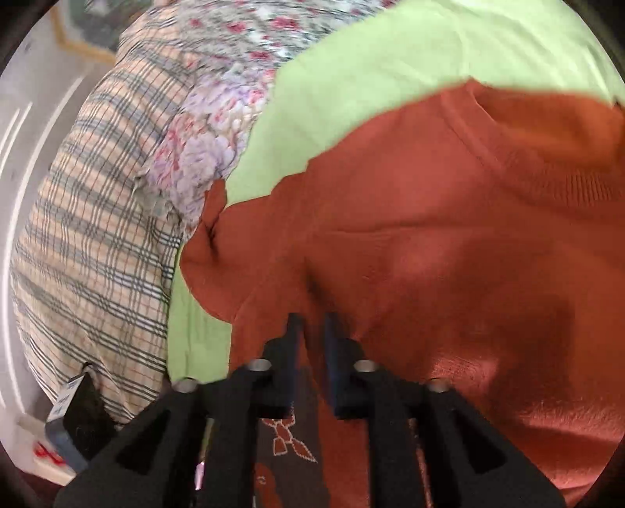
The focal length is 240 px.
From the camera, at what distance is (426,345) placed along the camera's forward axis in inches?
3.92

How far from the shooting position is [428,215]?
0.395ft

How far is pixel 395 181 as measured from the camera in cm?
14.0

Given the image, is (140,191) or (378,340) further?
(140,191)

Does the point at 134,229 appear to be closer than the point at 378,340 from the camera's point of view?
No

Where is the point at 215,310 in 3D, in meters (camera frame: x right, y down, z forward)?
(-0.105, 0.058, 0.250)

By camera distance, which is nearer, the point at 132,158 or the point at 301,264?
the point at 301,264

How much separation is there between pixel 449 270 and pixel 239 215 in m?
0.296

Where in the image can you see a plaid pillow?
(90, 234)

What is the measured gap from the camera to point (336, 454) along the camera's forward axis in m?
0.110

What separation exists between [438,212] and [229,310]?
209 mm

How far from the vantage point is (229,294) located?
24.7cm

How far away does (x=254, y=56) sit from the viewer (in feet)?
1.294

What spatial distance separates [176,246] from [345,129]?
52.0cm

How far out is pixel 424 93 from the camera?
156mm

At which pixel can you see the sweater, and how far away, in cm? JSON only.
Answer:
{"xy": [429, 234], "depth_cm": 11.5}

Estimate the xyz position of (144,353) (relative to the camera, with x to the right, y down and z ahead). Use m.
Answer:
(-0.376, 0.215, 0.421)

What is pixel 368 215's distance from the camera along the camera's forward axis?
150 mm

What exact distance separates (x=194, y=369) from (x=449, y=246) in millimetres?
357
